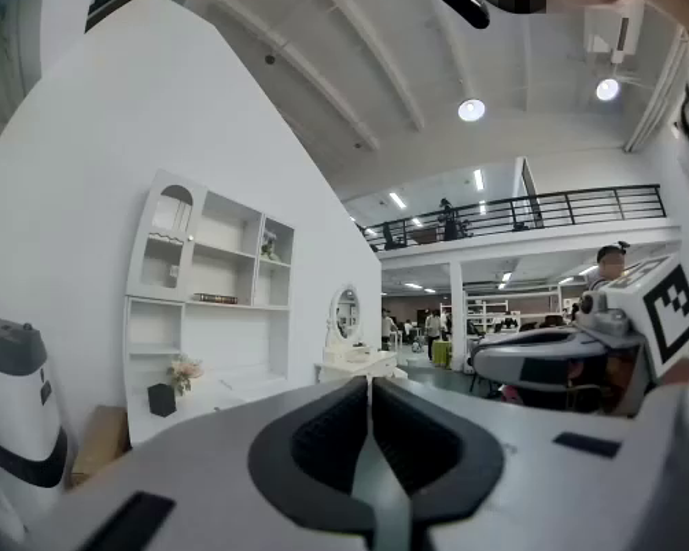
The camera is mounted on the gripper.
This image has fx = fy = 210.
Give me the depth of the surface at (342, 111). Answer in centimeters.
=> It's roughly 439.7 centimeters from the lens.
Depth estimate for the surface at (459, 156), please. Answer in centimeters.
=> 439.7 centimeters.
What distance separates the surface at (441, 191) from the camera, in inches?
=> It's roughly 229.4 inches from the lens.
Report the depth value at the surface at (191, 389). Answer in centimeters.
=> It's about 98.9 centimeters away.
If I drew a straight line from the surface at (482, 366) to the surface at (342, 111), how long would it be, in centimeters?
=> It comes to 596.3 centimeters.
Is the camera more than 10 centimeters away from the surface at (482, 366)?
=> yes
